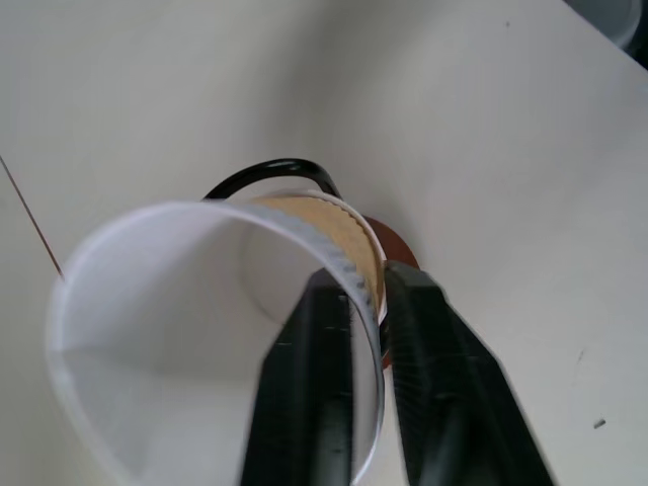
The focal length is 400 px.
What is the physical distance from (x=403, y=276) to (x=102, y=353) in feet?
0.21

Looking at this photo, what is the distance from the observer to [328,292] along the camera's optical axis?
0.07 meters

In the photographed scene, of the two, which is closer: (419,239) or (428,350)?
(428,350)

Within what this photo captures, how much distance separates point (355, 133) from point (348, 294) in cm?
19.5

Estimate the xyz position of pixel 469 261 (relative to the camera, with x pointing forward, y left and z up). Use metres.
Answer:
(0.229, -0.084, -0.010)

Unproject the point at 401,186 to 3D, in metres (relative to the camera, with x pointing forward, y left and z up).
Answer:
(0.242, -0.047, 0.035)

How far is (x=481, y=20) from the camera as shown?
0.816 ft

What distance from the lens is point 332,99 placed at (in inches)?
10.21

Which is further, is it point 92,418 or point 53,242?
point 53,242

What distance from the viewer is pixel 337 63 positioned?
26.3 centimetres

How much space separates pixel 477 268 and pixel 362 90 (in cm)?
13.2

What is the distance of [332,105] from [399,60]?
0.05 metres

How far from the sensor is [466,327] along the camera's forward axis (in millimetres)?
70

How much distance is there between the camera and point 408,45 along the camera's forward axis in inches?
10.06

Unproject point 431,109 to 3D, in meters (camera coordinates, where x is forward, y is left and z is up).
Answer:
(0.246, -0.067, 0.083)

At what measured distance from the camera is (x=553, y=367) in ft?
0.70

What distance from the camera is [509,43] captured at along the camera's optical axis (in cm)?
24.3

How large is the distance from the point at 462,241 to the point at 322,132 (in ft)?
0.36

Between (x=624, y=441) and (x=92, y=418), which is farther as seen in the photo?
(x=624, y=441)

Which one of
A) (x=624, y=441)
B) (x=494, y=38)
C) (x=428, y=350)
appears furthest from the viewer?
(x=494, y=38)

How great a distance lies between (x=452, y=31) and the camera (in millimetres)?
251

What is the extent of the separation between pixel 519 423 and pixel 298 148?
0.728 feet

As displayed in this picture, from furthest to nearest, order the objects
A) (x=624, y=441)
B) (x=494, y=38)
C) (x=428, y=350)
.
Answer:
1. (x=494, y=38)
2. (x=624, y=441)
3. (x=428, y=350)
